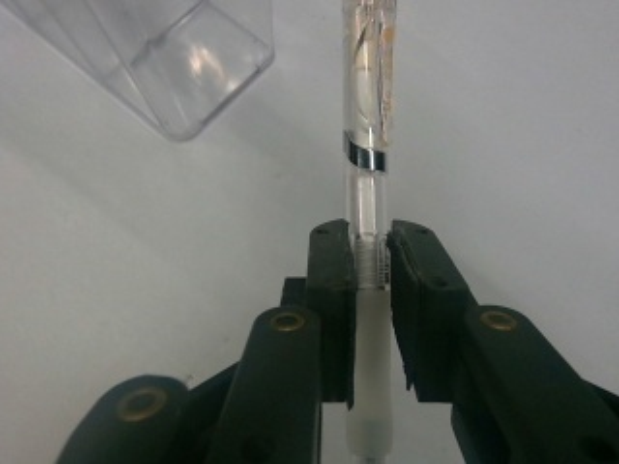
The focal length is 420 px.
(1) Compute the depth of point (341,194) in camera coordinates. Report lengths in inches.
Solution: Roughly 6.5 in.
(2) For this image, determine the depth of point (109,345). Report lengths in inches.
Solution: 5.8 in, roughly.
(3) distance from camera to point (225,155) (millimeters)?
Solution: I'd say 168 mm.
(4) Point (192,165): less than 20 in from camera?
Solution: Yes
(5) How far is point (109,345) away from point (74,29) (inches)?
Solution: Roughly 5.2 in.
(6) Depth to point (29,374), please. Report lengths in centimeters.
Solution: It's roughly 14.5 cm from the lens.
